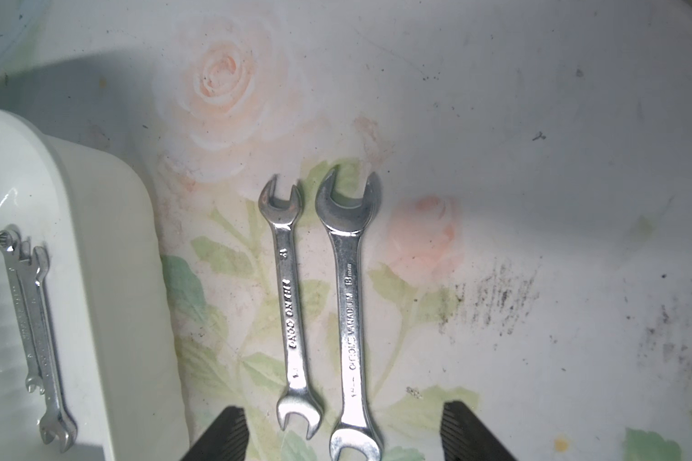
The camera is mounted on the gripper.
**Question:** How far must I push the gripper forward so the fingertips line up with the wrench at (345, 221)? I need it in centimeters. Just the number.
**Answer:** 10.3

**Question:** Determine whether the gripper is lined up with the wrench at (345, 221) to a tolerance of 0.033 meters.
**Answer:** yep

